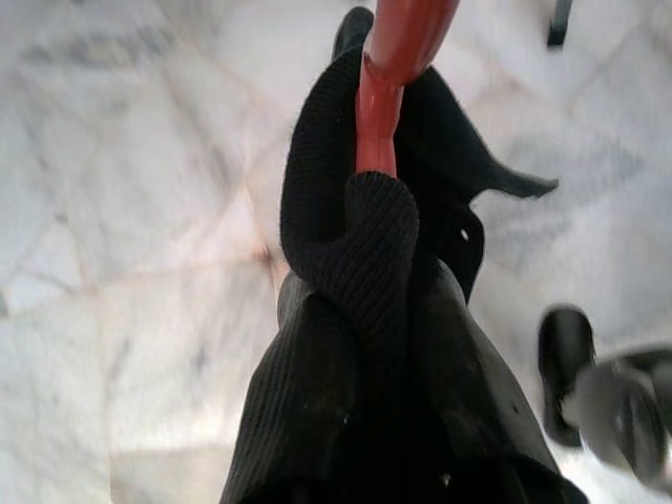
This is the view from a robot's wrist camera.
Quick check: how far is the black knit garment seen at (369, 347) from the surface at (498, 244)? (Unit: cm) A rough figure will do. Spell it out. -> Sixty-five centimetres.
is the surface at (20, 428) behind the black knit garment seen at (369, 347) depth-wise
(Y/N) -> Y.
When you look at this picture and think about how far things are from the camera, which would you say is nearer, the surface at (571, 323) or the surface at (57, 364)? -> The surface at (571, 323).
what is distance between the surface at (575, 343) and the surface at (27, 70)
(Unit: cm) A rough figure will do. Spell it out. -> One hundred twenty centimetres.
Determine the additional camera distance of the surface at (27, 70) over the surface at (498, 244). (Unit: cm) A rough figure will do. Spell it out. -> Twenty-seven centimetres.
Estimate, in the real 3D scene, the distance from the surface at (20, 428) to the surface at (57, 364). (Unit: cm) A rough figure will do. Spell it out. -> Fourteen centimetres.
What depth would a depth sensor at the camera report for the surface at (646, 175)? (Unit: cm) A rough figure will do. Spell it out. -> Sixty-two centimetres.
